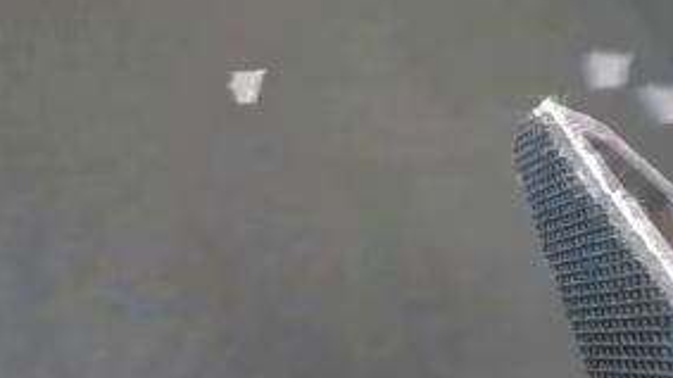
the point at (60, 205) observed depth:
387 mm
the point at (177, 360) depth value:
338 mm
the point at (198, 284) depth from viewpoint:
366 mm
